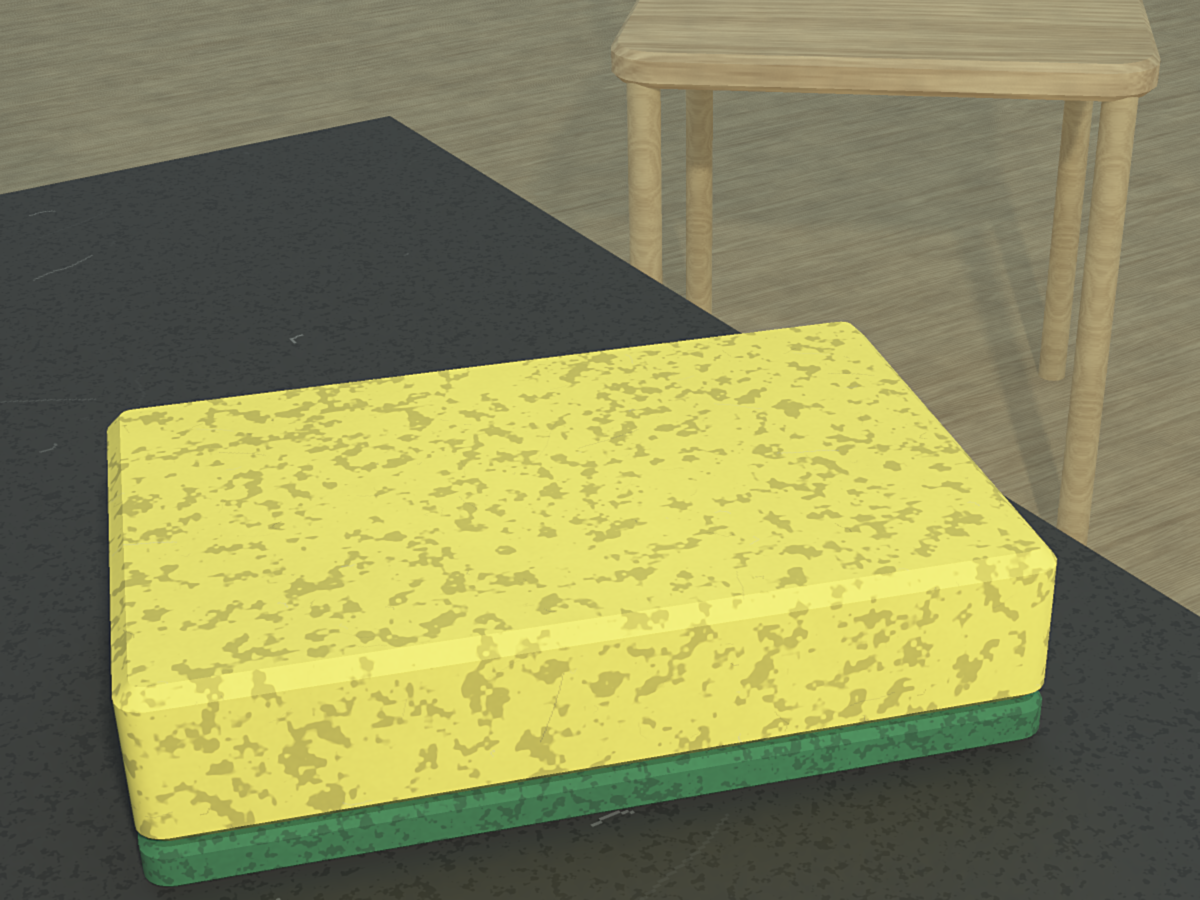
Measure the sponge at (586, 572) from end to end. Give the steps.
Real size ≈ 11.1 cm
Opposite edges: (111, 655), (1007, 500)
Size in pixels = √((1007 - 111)² + (655 - 500)²) = 909 px
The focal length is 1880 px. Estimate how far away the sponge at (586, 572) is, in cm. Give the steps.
Depth = focal length · real size / size in pixels = 1880 · 11.1 / 909 = 23.0 cm
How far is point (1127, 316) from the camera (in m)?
2.146
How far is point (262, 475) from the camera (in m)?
0.250
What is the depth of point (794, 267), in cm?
229.4
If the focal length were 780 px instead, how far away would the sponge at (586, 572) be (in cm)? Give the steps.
Depth = focal length · real size / size in pixels = 780 · 11.1 / 909 = 9.5 cm
